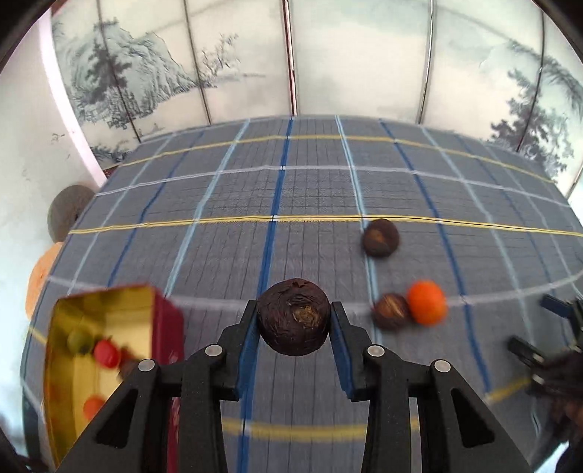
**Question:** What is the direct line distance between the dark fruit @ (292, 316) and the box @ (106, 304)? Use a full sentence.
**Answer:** The 3D distance between the dark fruit @ (292, 316) and the box @ (106, 304) comes to 0.213 meters.

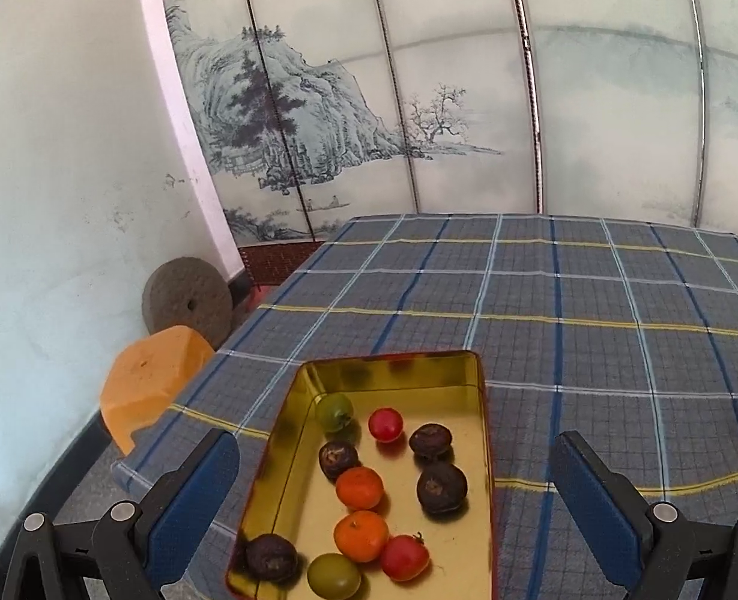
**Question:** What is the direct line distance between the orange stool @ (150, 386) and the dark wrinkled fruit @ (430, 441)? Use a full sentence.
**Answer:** The 3D distance between the orange stool @ (150, 386) and the dark wrinkled fruit @ (430, 441) comes to 0.725 meters.

